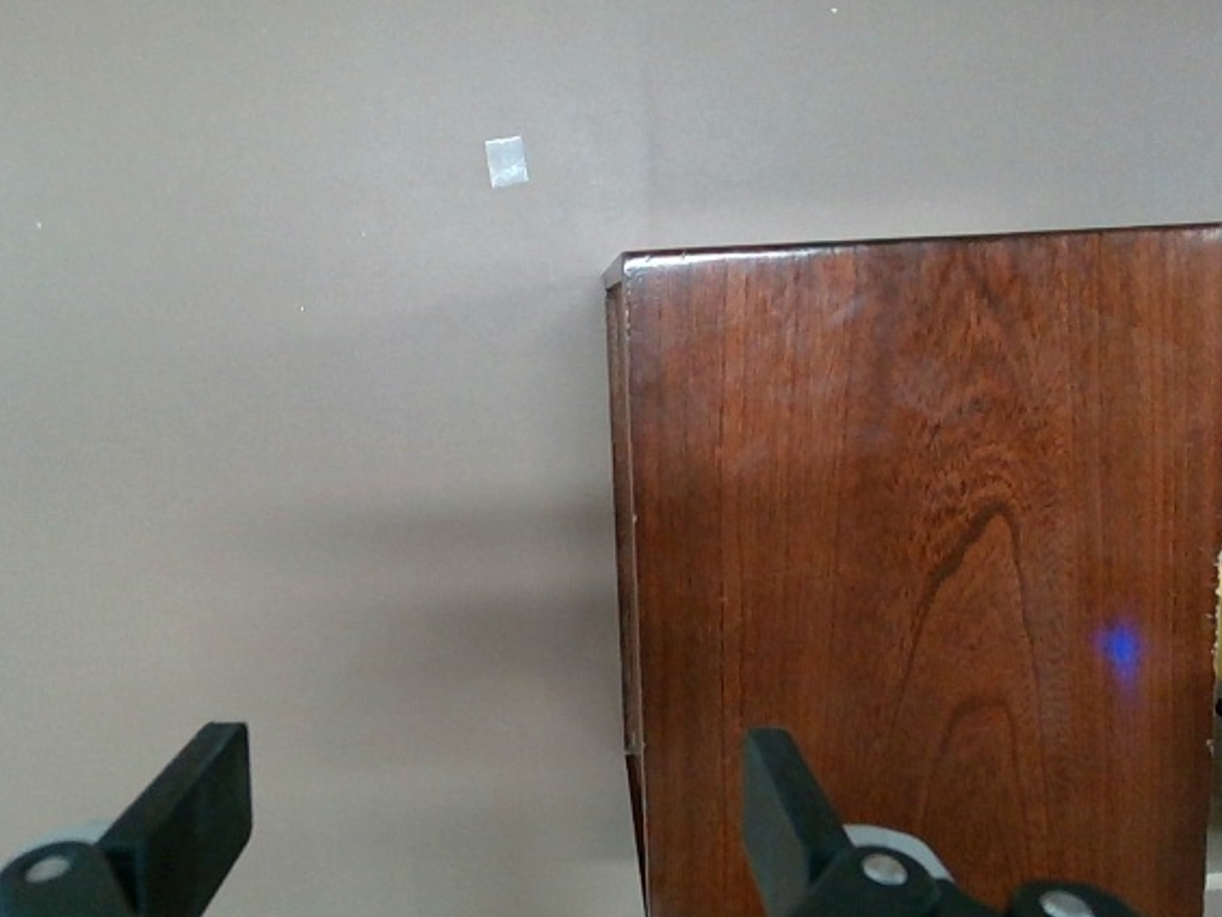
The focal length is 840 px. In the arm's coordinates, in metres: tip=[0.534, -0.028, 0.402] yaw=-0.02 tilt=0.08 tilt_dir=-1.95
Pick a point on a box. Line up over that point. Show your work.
Box: at (932, 551)
Going straight down, the gripper lands at: (552, 423)
Gap right in the picture ≈ 0.170 m
Gap up in the picture ≈ -0.026 m
Picture right, in the arm's axes = (cos(yaw), sin(yaw)) = (cos(-0.02), sin(-0.02)) = (1.000, -0.020)
Picture up, in the arm's axes = (-sin(yaw), cos(yaw)) = (0.020, 1.000)
Move = gap right × picture right + gap up × picture up = 0.170 × (1.000, -0.020) + (-0.026) × (0.020, 1.000) = (0.169, -0.029) m
New position = tip + move = (0.534, -0.028) + (0.169, -0.029) = (0.703, -0.057) m
Length of the move = √(0.169² + (-0.029)²) = 0.171 m
Lined up to begin with (within 0.02 m)? 0.171 ≥ 0.02, so no
